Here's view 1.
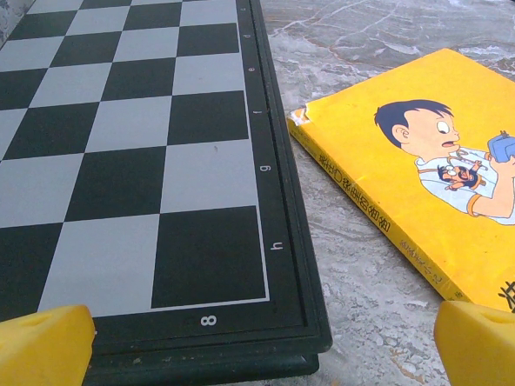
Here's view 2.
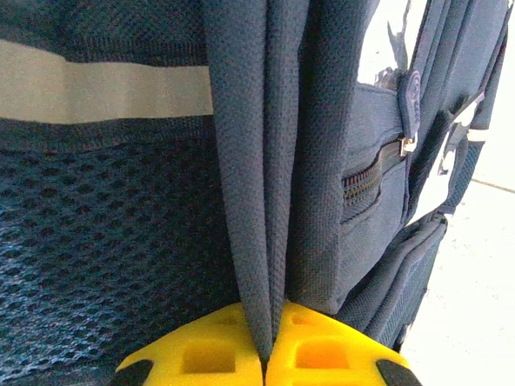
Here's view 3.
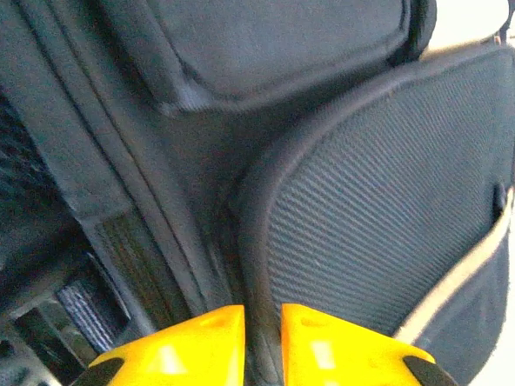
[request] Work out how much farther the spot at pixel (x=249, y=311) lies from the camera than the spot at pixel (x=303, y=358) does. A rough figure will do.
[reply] 5 cm
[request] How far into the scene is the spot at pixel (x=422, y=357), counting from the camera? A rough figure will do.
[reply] 6 cm
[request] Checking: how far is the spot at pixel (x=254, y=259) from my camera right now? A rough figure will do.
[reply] 11 cm
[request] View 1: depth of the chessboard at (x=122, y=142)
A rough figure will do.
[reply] 16 cm
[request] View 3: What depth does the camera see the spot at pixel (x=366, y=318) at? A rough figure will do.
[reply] 15 cm
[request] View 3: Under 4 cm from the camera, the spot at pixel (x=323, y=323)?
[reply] no
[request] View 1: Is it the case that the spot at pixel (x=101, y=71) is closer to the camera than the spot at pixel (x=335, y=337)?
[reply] no
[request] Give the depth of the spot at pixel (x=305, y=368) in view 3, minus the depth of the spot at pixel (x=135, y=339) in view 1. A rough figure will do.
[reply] -5 cm
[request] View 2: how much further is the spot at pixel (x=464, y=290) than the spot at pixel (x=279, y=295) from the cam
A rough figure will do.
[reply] 53 cm
